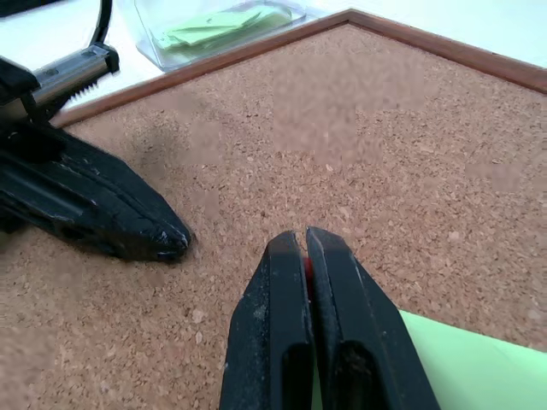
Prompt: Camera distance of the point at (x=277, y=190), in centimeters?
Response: 13.8 centimeters

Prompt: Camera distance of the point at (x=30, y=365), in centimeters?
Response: 10.0 centimeters

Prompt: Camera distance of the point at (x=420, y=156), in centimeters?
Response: 14.0 centimeters

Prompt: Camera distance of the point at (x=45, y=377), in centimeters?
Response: 9.7 centimeters

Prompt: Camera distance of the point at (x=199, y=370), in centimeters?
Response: 9.2 centimeters

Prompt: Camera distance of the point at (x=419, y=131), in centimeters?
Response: 15.2 centimeters

